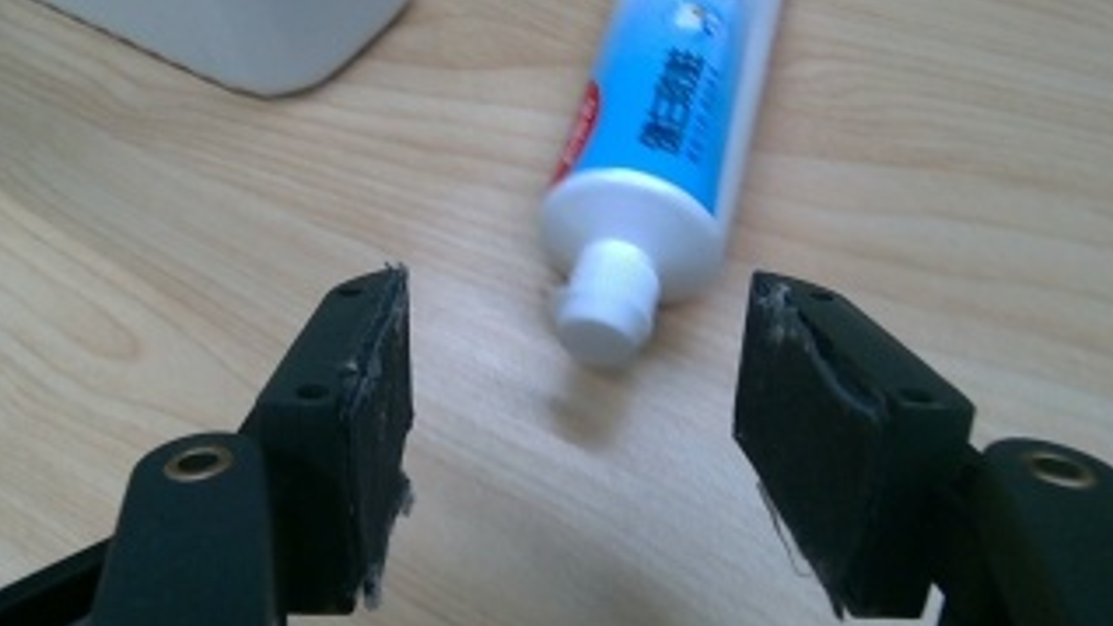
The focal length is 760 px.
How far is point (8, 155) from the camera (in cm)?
20.1
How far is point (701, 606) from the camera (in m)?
0.136
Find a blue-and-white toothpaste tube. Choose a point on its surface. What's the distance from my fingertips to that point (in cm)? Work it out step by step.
Where the fingertips would meet: pixel (573, 348), depth ≈ 11.2 cm
Blue-and-white toothpaste tube: pixel (642, 201), depth ≈ 14.2 cm
Ahead = object depth − fingertip depth = 14.2 − 11.2 = 3.0 cm
Right of the fingertips ≈ 1.5 cm
Down from the fingertips ≈ -2.6 cm
Straight-line distance = √(ahead² + right² + down²) = √(3.0² + 1.5² + (-2.6)²) = 4.2 cm
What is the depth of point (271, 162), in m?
0.197
